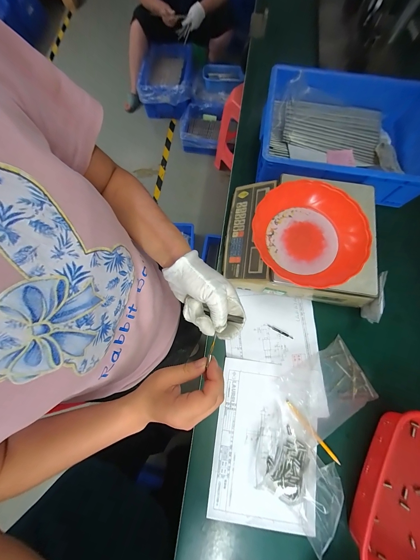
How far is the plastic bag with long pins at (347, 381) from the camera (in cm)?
49.3
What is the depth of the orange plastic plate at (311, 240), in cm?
43.9
